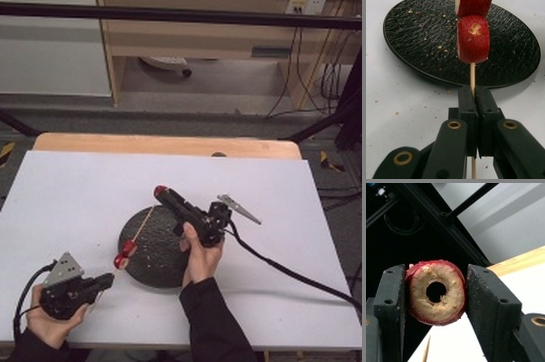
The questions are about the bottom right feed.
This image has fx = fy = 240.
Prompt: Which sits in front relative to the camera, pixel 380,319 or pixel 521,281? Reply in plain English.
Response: That's pixel 380,319.

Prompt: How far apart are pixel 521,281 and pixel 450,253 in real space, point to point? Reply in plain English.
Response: About 1.1 metres.

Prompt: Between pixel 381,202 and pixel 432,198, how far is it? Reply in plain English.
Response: About 0.3 metres apart.

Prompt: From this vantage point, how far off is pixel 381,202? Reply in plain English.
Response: It's about 1.4 metres away.

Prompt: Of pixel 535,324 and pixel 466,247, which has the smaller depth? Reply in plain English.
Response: I'd say pixel 535,324.

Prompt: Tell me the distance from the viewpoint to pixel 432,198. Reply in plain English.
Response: Its depth is about 1.4 metres.

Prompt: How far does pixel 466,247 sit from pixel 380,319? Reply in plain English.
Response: I get 1.4 metres.

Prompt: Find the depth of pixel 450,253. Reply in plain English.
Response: 1.5 metres, roughly.

